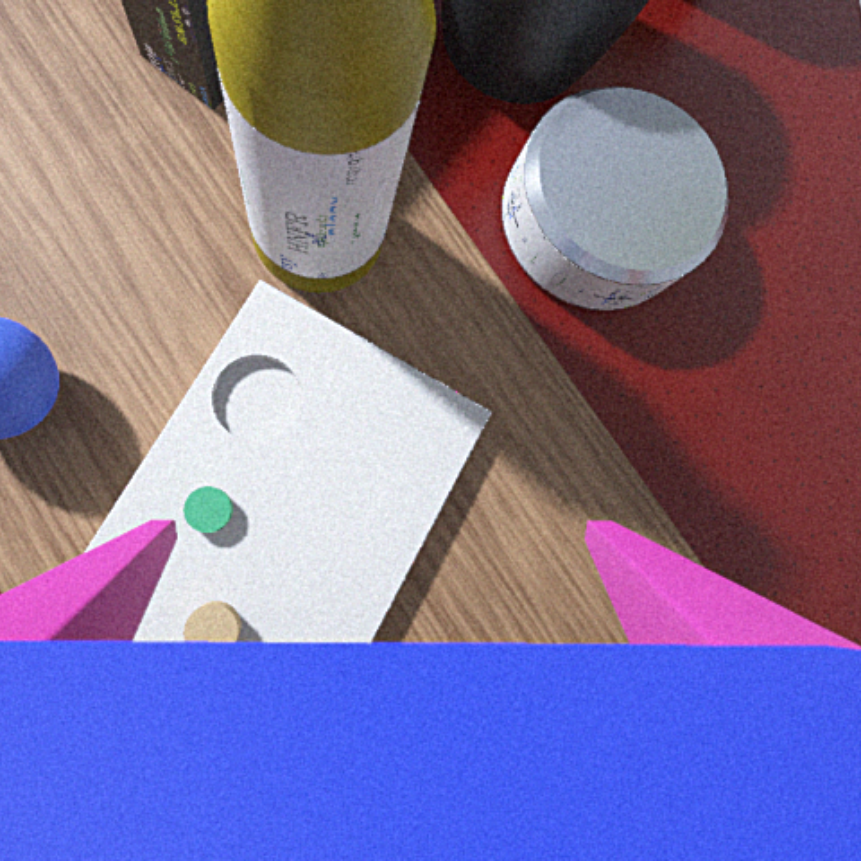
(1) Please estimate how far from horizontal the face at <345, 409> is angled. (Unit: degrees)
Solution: 0°
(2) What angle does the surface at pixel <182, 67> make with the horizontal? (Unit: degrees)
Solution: 90°
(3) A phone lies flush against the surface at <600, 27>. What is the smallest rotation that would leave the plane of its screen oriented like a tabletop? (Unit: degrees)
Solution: 85°
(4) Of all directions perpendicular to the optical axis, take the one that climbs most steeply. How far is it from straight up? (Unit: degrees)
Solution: 75°
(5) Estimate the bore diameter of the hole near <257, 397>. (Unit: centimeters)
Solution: 3 centimetres
